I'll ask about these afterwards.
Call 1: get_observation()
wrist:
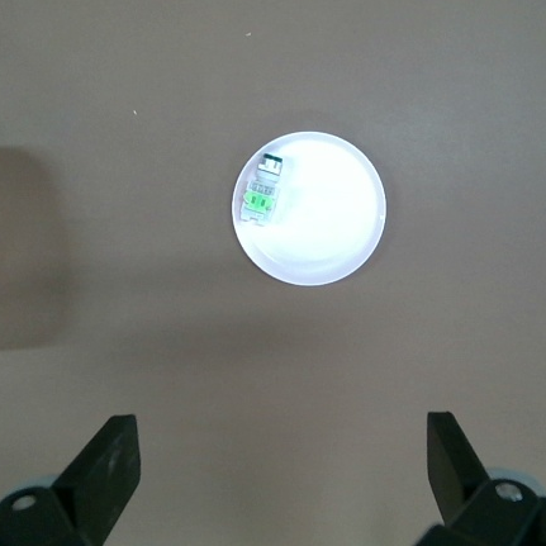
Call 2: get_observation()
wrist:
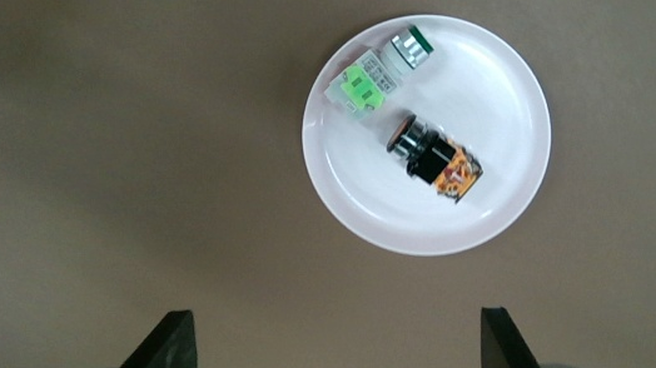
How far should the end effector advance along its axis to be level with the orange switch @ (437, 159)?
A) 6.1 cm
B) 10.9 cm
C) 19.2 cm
C) 19.2 cm
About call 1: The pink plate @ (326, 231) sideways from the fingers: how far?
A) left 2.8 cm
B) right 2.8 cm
B) right 2.8 cm
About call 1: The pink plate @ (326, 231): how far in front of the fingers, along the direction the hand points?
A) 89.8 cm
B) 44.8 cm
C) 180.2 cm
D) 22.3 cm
B) 44.8 cm
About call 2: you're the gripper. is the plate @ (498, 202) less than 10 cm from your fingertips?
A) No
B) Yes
A) No
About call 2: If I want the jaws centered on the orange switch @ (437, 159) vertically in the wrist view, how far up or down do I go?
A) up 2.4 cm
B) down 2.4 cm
A) up 2.4 cm
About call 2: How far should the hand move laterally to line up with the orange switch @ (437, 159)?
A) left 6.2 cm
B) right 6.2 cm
B) right 6.2 cm
